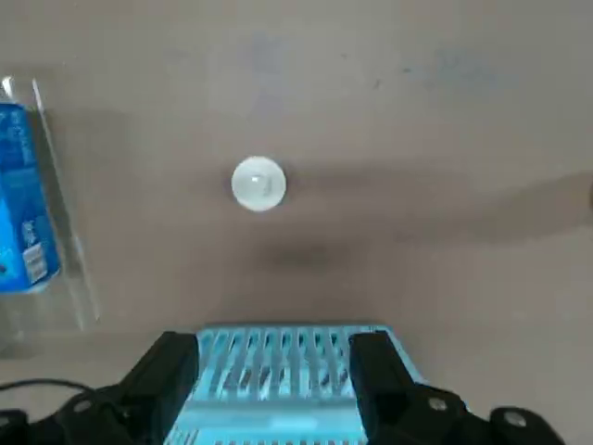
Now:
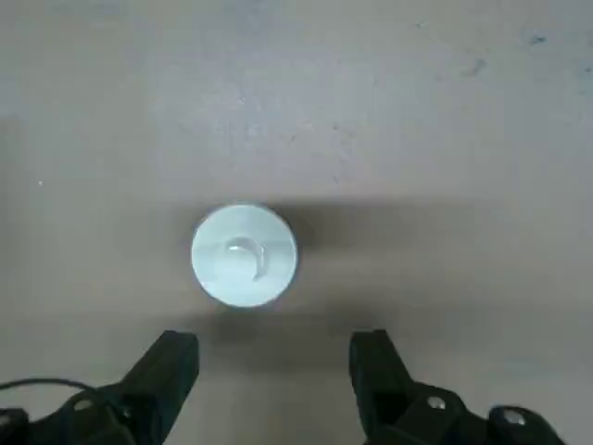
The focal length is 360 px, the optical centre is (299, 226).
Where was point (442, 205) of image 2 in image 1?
[360, 156]
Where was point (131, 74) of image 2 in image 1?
[197, 88]
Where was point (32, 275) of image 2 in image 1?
[145, 196]
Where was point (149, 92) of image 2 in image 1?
[207, 97]
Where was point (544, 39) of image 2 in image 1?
[410, 70]
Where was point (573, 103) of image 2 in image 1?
[425, 103]
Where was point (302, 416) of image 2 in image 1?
[290, 269]
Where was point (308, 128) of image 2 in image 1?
[290, 116]
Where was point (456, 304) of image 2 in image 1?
[369, 208]
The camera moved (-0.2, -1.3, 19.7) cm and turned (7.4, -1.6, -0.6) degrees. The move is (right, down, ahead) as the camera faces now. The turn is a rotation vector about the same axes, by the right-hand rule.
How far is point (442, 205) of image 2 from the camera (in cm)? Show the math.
Match in image 1: (360, 156)
Lens distortion: small
Without the rotation = (360, 156) rotated by (-7.4, 1.6, 0.6) degrees = (370, 204)
Disparity in x = 370 - 442 = -72 px
Pixels from centre = 370 - 299 = 71 px
Depth = (focal length * move right - pixels from centre * move ahead) / disparity = (360 * (-0.2) - 71 * 19.7) / (-72) = (-72 - 1398.7) / (-72) = -1470.7 / (-72) = 20.4 cm
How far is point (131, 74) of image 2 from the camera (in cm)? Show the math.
Match in image 1: (197, 88)
Lens distortion: small
Without the rotation = (197, 88) rotated by (-7.4, 1.6, 0.6) degrees = (213, 139)
Disparity in x = 213 - 131 = 82 px
Pixels from centre = 213 - 299 = -86 px
Depth = (focal length * move right - pixels from centre * move ahead) / disparity = (360 * (-0.2) - (-86) * 19.7) / 82 = (-72 - (-1694.2)) / 82 = 1622.2 / 82 = 19.8 cm
